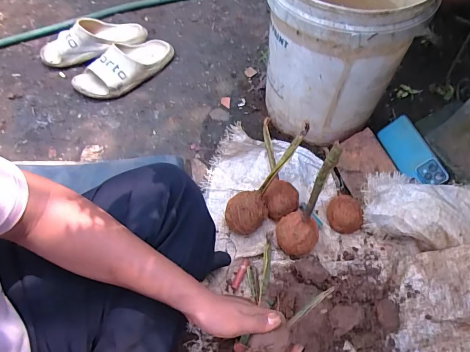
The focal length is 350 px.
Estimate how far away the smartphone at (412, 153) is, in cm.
76.1
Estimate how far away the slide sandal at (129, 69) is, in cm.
95.0
